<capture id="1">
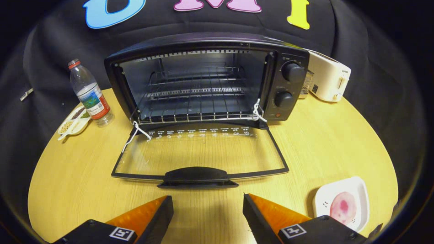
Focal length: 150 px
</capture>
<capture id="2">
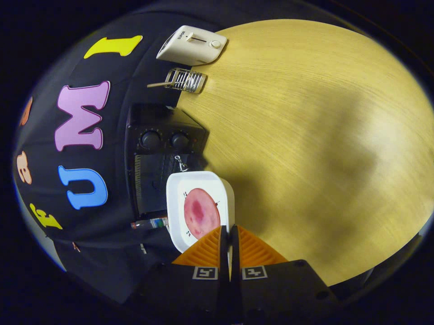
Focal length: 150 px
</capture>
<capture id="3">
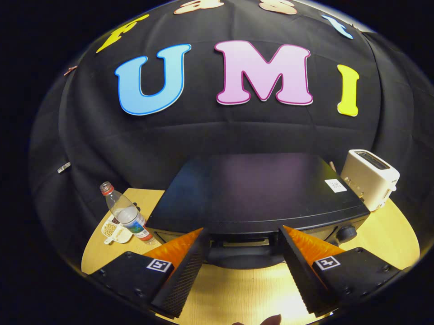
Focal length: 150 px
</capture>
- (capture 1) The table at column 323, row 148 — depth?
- 27.0 cm
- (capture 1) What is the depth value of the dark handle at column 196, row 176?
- 18.8 cm
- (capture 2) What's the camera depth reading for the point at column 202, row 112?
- 37.8 cm
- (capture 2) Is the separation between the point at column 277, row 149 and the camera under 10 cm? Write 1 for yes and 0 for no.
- 0
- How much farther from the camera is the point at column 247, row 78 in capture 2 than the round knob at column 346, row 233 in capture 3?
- 12.8 cm
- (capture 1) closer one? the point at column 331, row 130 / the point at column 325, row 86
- the point at column 331, row 130
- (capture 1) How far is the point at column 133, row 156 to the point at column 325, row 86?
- 56.6 cm
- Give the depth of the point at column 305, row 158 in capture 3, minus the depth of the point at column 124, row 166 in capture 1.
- 6.1 cm
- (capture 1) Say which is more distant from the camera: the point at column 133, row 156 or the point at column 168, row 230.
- the point at column 133, row 156
